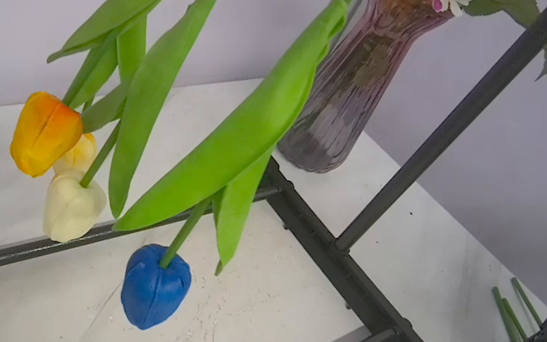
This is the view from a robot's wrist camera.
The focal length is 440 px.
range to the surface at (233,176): 166 millimeters
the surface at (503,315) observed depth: 613 millimeters
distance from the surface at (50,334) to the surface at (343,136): 436 millimeters
